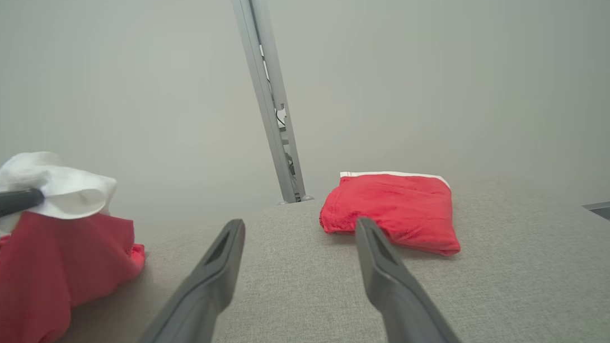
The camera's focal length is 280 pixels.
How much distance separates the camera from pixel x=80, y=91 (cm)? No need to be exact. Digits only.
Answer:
69
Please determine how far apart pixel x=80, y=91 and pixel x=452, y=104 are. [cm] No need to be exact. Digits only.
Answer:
93
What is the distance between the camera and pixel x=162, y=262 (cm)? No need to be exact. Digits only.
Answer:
36
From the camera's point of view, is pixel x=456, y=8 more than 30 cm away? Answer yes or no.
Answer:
Yes.
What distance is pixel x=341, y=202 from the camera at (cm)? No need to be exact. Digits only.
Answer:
34
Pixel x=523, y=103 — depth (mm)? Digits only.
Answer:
695
